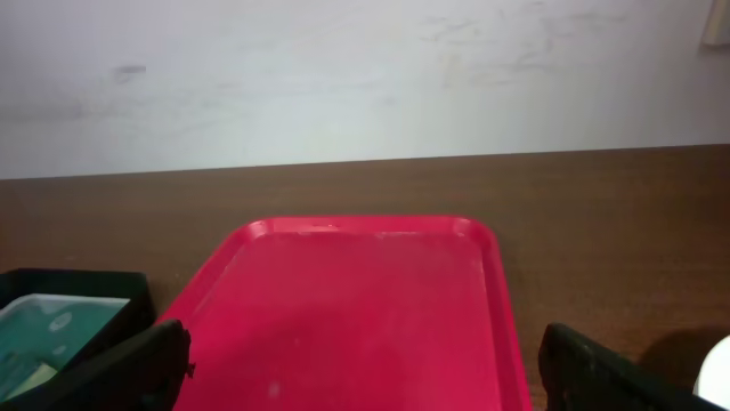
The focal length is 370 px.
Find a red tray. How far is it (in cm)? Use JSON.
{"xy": [343, 312], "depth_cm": 33.4}
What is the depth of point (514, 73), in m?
0.54
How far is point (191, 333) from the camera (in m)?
0.33
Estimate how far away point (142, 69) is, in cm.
61.6
